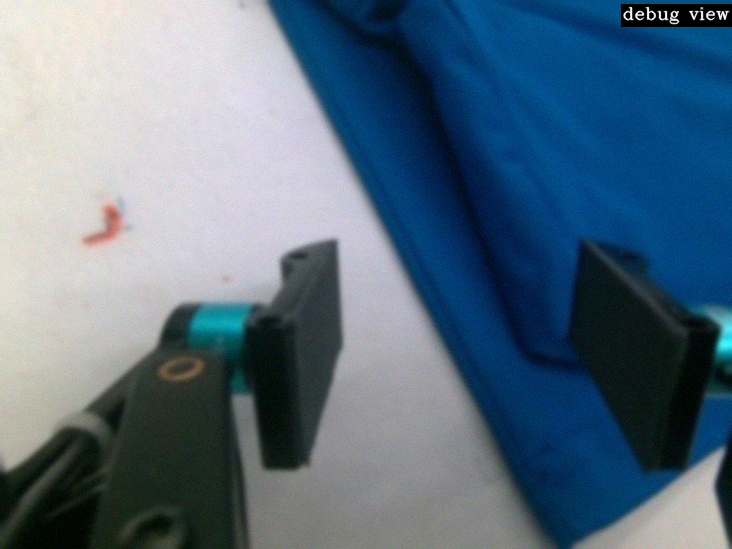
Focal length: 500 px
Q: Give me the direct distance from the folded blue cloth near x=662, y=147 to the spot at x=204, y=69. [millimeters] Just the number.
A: 150
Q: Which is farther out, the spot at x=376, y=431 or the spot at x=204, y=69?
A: spot at x=204, y=69
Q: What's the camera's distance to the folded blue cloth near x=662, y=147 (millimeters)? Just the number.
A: 159
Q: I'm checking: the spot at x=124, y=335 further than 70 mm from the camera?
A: Yes
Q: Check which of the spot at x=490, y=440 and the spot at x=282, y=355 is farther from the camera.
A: spot at x=490, y=440
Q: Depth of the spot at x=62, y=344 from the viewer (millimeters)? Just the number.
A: 108
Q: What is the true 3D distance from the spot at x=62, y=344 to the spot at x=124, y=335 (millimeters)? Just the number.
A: 11
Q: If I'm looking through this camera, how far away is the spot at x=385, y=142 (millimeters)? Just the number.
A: 150
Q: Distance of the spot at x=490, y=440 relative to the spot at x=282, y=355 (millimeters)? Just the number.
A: 64
